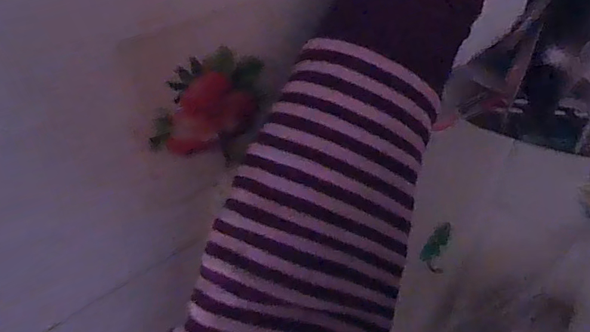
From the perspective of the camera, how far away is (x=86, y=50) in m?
0.307

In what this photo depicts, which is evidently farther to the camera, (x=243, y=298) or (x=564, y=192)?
(x=564, y=192)

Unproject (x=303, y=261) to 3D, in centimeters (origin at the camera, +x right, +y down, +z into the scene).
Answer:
(0.3, 3.5, 16.2)

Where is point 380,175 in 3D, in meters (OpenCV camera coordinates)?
(0.034, 0.004, 0.172)

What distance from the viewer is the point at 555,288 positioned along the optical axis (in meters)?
0.602

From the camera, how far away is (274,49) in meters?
0.221

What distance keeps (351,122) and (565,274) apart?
572 millimetres

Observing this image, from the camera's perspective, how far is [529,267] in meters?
0.628

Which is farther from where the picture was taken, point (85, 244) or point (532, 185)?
point (532, 185)

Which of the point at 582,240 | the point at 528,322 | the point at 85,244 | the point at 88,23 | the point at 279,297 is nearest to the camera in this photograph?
the point at 279,297

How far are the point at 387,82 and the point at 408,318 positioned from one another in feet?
3.812

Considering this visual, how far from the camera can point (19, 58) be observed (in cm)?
25.7

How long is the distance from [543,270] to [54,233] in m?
0.628

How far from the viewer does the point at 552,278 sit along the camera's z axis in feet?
1.983

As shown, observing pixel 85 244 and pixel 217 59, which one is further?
pixel 85 244

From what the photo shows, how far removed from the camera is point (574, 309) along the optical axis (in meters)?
0.586

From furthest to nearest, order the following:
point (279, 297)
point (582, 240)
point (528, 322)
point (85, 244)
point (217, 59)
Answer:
point (528, 322), point (582, 240), point (85, 244), point (217, 59), point (279, 297)

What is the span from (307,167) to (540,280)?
0.591 m

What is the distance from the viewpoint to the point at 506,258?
25.69 inches

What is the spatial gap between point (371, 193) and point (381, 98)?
38 mm

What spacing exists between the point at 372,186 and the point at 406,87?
0.041 m

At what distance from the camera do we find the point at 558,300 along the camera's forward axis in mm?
600

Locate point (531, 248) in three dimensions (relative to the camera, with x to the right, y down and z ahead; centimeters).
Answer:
(33.9, 11.9, 62.4)
